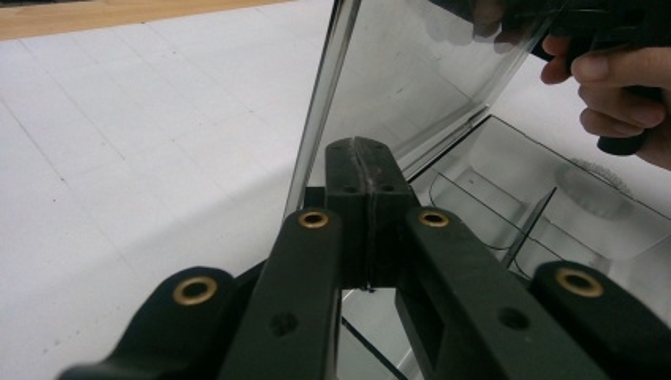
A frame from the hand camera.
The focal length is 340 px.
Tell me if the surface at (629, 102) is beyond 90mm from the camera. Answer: Yes.
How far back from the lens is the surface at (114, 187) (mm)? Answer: Around 180mm.
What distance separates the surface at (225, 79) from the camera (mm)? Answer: Around 268mm.
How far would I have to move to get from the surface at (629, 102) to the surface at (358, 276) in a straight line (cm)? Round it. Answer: Around 22cm.
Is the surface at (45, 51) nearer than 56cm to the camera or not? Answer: Yes.
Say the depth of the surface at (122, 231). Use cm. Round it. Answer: Around 16cm.
